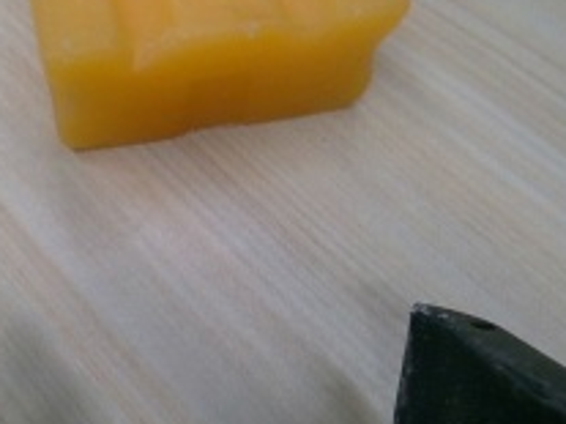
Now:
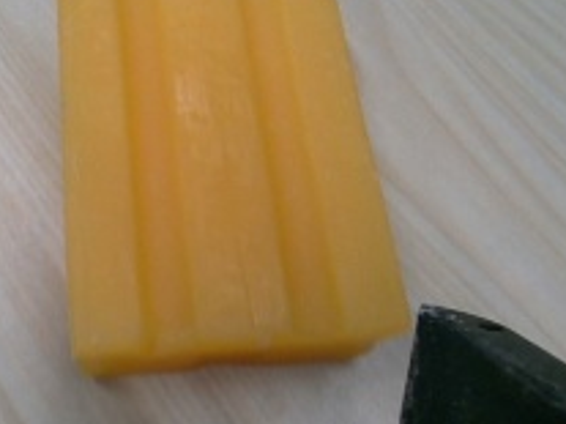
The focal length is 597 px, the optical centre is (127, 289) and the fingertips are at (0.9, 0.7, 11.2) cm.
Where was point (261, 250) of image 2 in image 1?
out of view
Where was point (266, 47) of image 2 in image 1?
out of view
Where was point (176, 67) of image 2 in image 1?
out of view
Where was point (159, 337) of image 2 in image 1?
[137, 47]
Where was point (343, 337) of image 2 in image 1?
[339, 25]
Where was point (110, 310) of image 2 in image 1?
[81, 19]
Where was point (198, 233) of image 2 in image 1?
out of view
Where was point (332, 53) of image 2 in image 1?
out of view
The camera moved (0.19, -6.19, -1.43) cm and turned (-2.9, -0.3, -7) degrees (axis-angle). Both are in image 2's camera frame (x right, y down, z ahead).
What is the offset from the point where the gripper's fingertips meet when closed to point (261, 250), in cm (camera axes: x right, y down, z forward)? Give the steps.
Match in image 1: out of view, so can't triangulate
Depth by eye ≈ 12.8 cm
Right of the camera = (x − centre x) × depth / focal length = (261 − 127) × 12.8 / 597 = 2.9 cm
Down from the camera = (y − centre y) × depth / focal length = (250 − 289) × 12.8 / 597 = -0.8 cm
Offset = (right, down, depth) − fingertips = (2.9, -0.8, 12.8) − (0.9, 0.7, 11.2) = (2.0, -1.5, 1.6) cm
Between the fingers? no
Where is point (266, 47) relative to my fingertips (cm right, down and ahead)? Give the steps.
Match in image 1: out of view, so can't triangulate
Depth by eye ≈ 14.4 cm
Right of the camera = (x − centre x) × depth / focal length = (266 − 127) × 14.4 / 597 = 3.4 cm
Down from the camera = (y − centre y) × depth / focal length = (47 − 289) × 14.4 / 597 = -5.8 cm
Offset = (right, down, depth) − fingertips = (3.4, -5.8, 14.4) − (0.9, 0.7, 11.2) = (2.5, -6.5, 3.2) cm
Between the fingers? no
